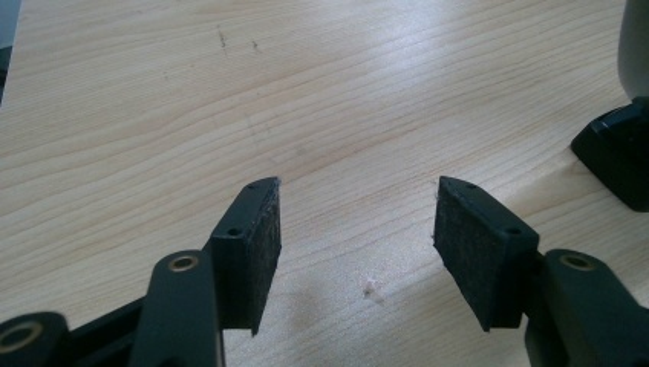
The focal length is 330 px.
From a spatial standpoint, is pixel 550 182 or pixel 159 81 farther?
pixel 159 81

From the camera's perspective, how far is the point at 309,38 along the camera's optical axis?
0.233 meters

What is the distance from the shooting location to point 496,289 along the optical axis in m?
0.074

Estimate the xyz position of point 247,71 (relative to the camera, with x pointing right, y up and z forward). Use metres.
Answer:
(-0.052, 0.074, 0.219)

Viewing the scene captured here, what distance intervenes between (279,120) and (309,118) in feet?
0.059

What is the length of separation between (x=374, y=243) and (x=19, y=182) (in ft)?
0.643

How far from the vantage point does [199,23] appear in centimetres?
25.2

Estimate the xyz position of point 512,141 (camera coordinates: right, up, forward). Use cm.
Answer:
(9.8, 2.2, 17.4)

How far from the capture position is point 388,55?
0.711 ft

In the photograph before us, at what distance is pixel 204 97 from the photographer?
209 mm

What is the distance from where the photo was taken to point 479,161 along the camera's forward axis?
168mm

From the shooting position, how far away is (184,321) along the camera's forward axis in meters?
0.053

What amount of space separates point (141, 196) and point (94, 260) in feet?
0.120

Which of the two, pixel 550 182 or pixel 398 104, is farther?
pixel 398 104

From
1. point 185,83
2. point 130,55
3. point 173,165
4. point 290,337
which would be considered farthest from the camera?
point 130,55

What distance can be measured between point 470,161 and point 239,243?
0.447 feet

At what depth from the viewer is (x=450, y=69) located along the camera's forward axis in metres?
0.206

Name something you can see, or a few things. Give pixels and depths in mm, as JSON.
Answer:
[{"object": "stapler", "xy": [617, 153], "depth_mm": 147}]
